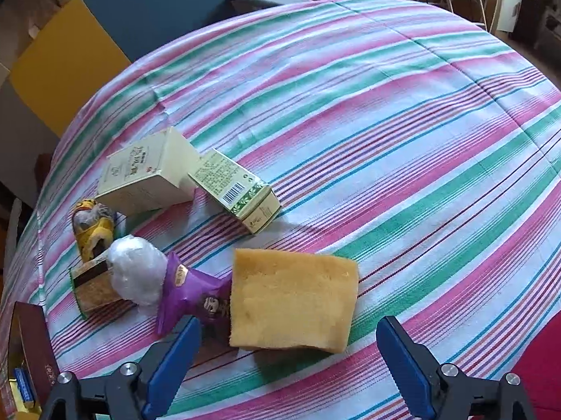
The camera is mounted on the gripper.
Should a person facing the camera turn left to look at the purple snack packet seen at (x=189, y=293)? No.
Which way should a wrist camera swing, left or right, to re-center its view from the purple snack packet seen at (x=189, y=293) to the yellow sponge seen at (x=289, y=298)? Right.
